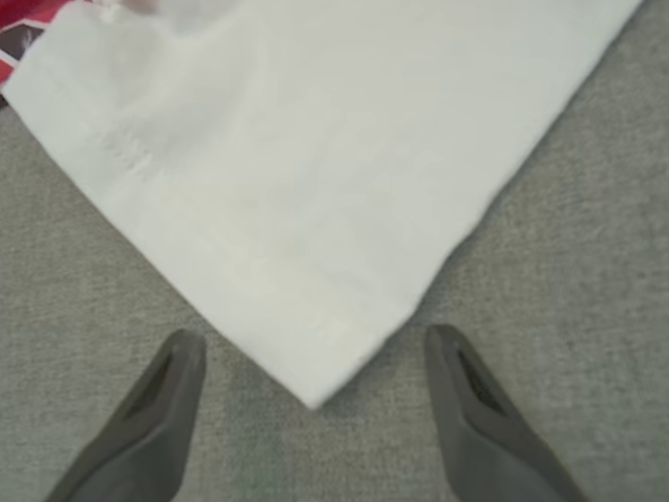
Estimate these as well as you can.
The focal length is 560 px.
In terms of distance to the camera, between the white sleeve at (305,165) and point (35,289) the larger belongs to point (35,289).
